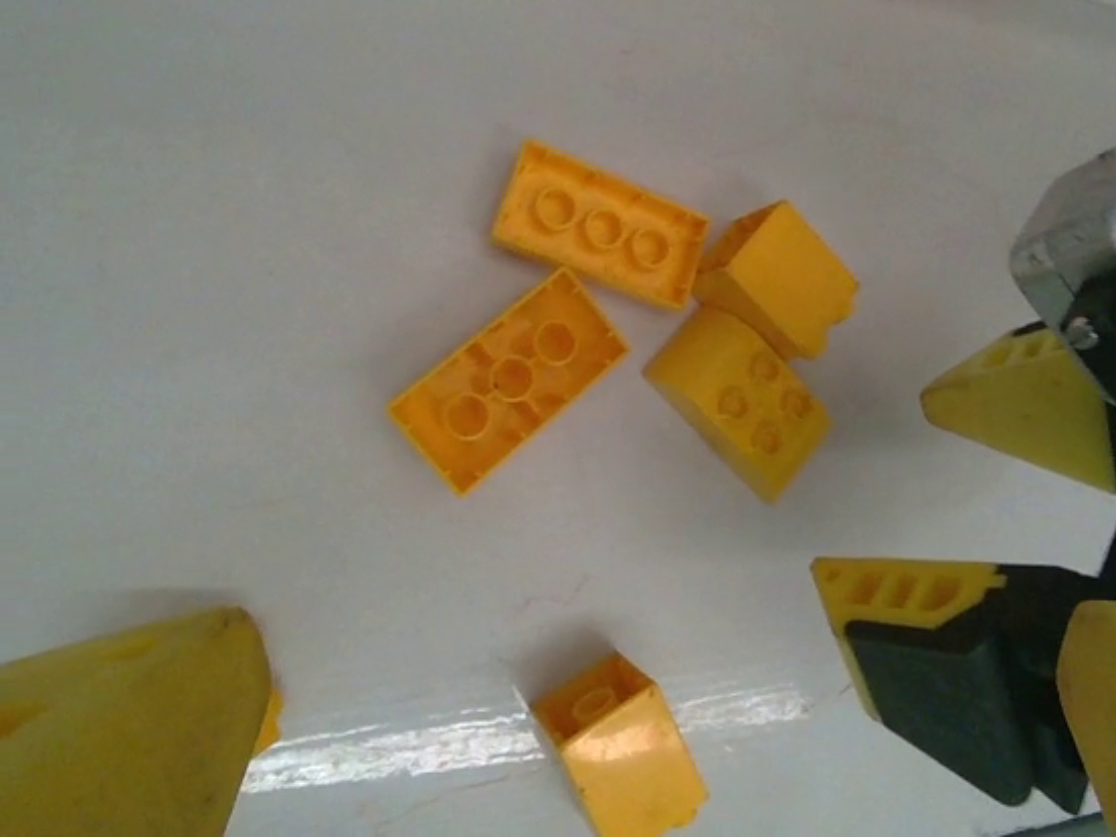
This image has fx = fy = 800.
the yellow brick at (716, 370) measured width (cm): 3.4
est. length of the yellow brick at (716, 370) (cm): 6.0
